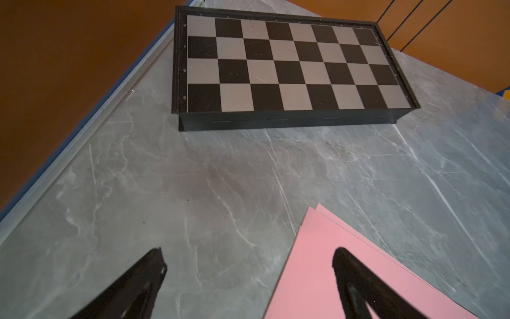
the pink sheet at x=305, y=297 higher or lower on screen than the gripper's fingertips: lower
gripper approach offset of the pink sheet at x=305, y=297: 0.035 m
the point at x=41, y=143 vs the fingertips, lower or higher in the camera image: higher
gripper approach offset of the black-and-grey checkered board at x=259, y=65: 0.183 m
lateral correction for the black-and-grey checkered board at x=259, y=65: right
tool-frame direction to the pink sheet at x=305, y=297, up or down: down
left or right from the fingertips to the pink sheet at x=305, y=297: right
